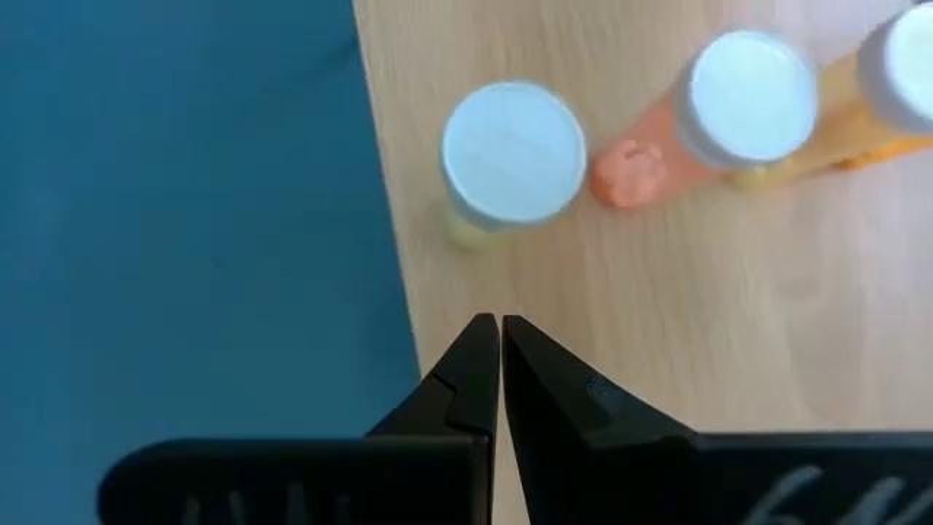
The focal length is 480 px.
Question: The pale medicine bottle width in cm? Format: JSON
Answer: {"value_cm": 2.7}

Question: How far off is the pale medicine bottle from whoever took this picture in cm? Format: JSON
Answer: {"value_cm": 8.7}

